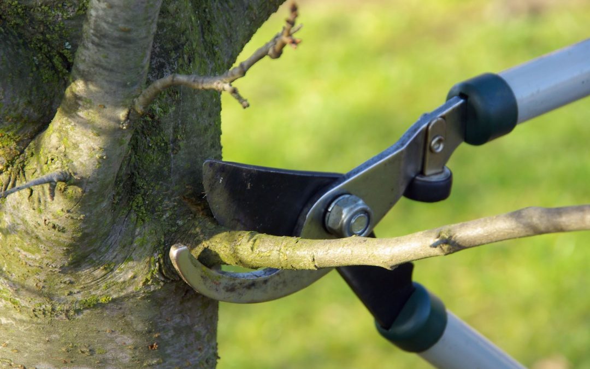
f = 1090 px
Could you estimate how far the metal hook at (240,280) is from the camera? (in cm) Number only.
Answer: 58.3
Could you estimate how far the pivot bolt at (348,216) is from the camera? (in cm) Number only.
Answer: 62.3
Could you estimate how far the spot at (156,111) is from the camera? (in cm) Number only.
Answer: 55.6
